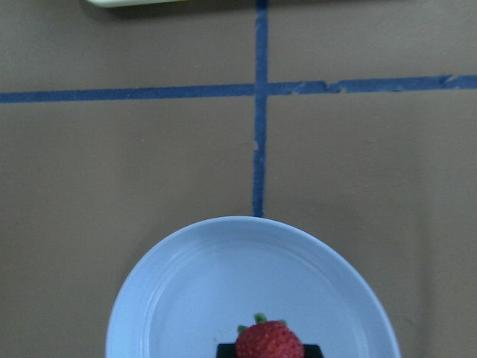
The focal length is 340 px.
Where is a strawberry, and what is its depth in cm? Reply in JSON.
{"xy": [269, 338], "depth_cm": 14.3}
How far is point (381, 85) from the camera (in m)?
0.250
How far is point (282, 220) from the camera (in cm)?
25.9
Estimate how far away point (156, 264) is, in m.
0.259
